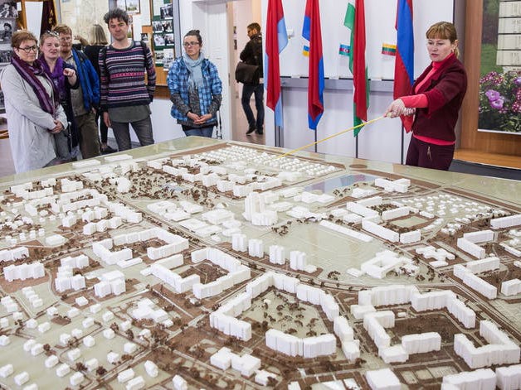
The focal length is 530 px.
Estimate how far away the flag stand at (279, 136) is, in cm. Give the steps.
Edge pixels: (279, 126), (279, 147)
Real size ≈ 30.0 cm
Apparent size = 147 - 126 = 21 px
Depth = focal length × real size / apparent size = 530 × 30.0 / 21 = 757.1 cm
